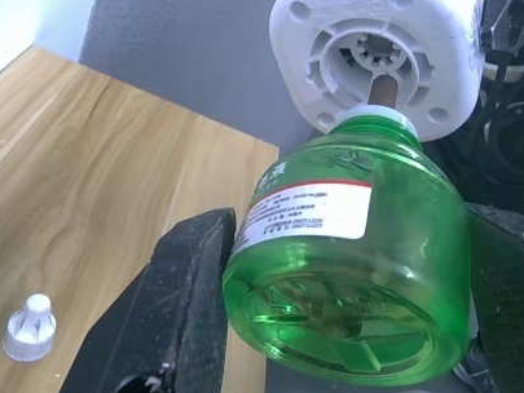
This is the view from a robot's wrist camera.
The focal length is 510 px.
> the small white cap at (x=30, y=326), width
I need it in centimeters. Just the number.
2.6
> the green liquid bottle at (x=347, y=283), width
I need it in centimeters. Just the number.
4.1
> Which of these is closer to the viewer: the green liquid bottle at (x=347, y=283) or the small white cap at (x=30, y=326)?
green liquid bottle
